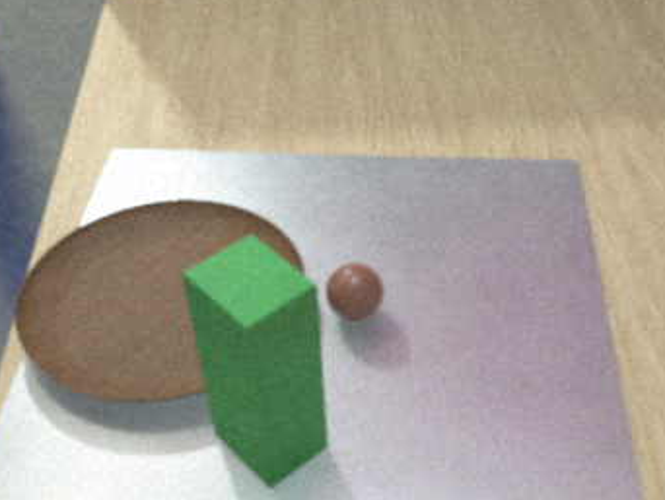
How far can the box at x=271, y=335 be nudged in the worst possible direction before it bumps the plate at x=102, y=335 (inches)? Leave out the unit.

0.5

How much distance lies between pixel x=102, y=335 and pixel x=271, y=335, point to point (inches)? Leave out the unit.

8.2

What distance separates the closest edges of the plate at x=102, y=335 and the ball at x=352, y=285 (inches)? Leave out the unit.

0.5

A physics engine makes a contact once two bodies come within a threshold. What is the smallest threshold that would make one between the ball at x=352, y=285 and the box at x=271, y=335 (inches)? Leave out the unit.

2.8

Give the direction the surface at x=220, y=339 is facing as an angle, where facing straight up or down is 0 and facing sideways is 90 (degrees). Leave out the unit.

90

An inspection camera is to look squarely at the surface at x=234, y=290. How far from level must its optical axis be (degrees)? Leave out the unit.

90

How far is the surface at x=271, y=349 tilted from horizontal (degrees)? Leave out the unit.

90

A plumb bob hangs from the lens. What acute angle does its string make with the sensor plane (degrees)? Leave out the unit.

42

